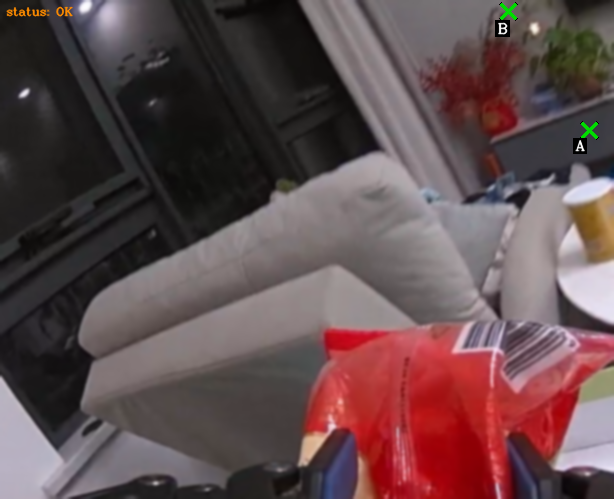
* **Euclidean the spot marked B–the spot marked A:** 2.1 ft
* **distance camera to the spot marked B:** 7.1 ft
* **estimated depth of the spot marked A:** 6.7 ft
